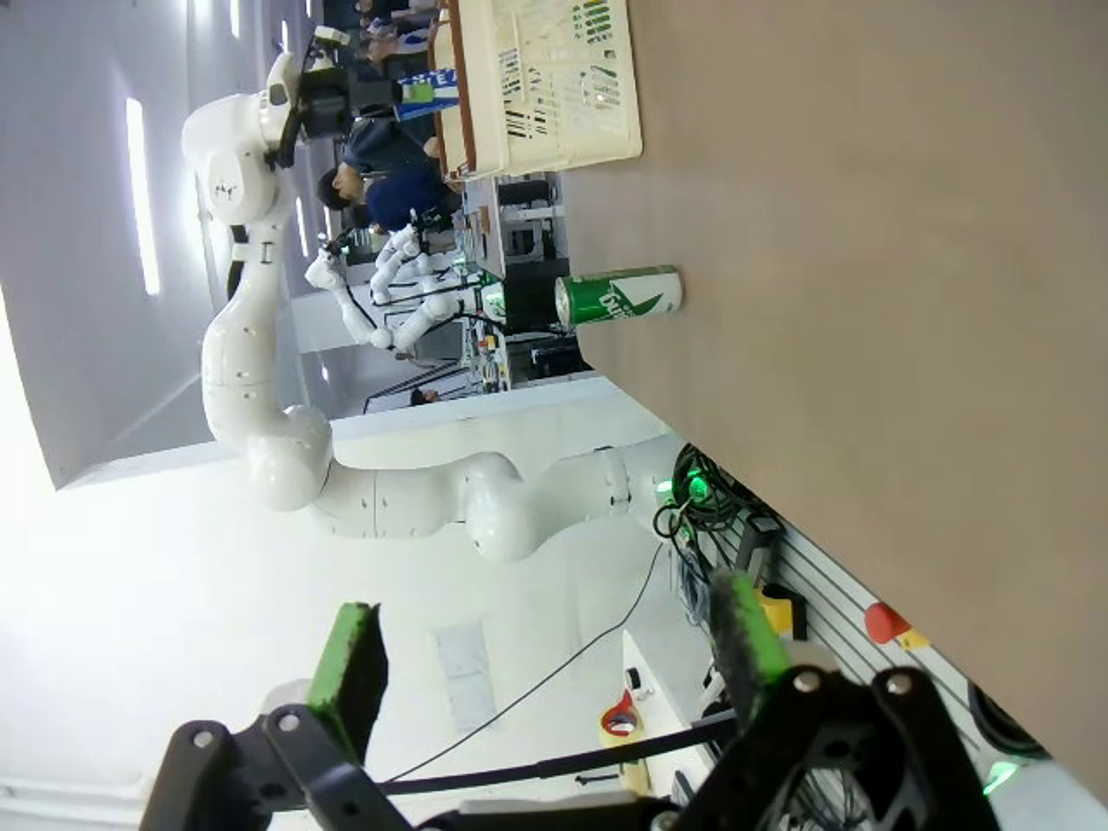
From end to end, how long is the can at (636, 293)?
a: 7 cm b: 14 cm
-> b: 14 cm
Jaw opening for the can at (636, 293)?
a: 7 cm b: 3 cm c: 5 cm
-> c: 5 cm
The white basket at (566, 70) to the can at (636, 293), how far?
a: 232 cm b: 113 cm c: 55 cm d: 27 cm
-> d: 27 cm
